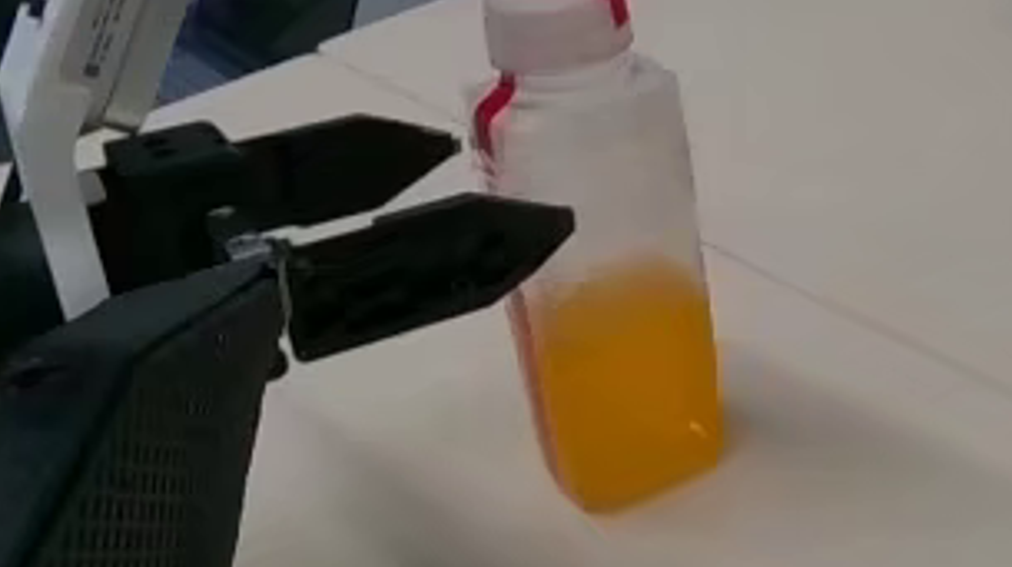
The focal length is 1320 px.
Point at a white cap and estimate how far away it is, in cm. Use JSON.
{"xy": [562, 18], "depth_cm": 33.3}
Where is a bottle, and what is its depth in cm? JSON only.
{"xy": [578, 124], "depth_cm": 33.7}
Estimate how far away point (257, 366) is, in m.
0.096
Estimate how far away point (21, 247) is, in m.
0.283
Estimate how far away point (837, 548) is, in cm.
36.1
